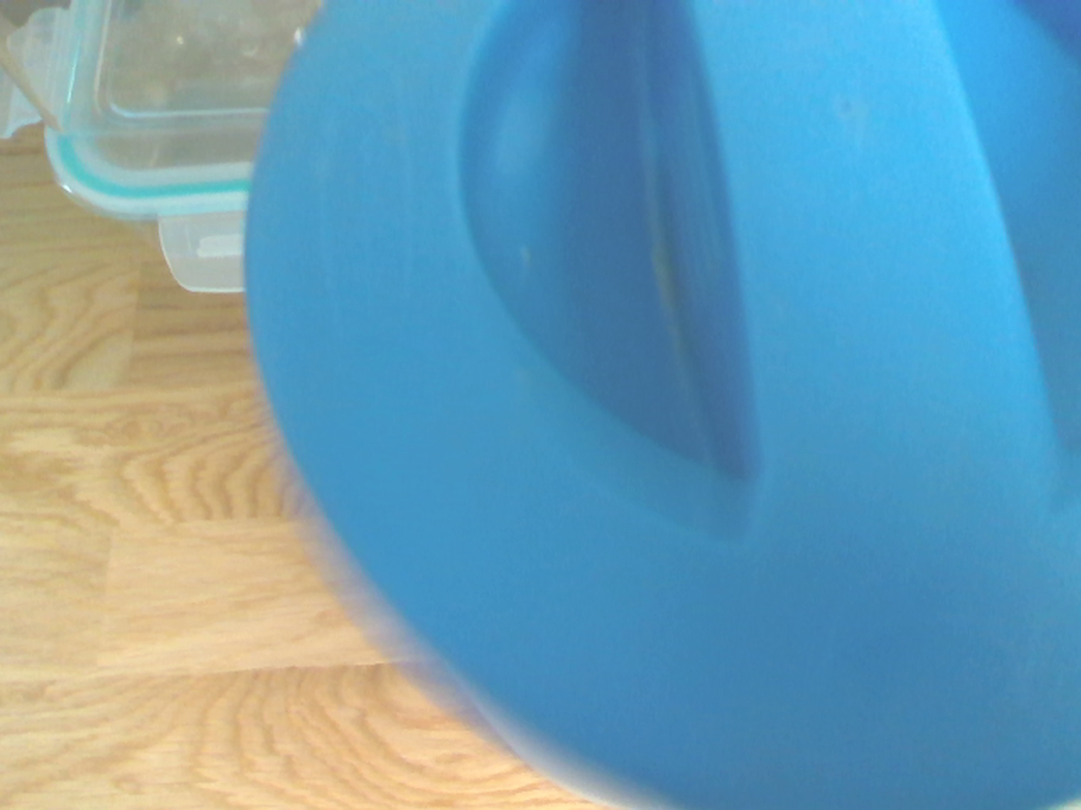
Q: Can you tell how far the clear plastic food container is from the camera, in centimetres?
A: 32.5
